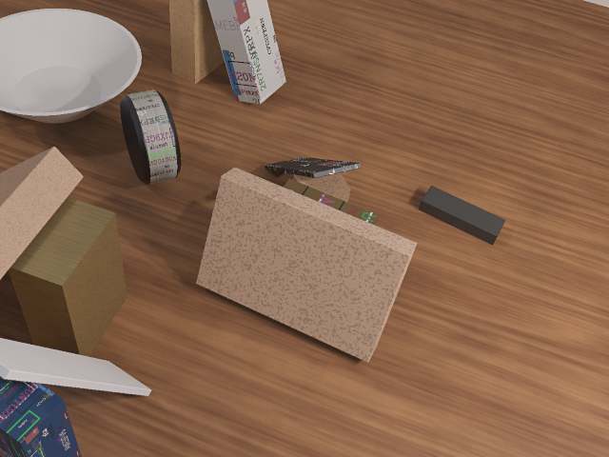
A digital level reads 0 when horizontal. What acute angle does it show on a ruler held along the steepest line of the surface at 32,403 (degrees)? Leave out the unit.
0
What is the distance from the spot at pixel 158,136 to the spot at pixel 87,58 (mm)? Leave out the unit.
212
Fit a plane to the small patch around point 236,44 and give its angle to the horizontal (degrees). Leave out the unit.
90
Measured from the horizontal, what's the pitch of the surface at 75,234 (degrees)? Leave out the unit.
0
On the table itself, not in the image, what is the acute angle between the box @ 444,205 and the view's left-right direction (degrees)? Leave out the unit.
30
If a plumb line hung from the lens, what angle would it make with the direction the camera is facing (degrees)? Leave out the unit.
41
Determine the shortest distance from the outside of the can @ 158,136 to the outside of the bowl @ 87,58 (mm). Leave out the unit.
17
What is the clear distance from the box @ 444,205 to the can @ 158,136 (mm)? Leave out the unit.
233
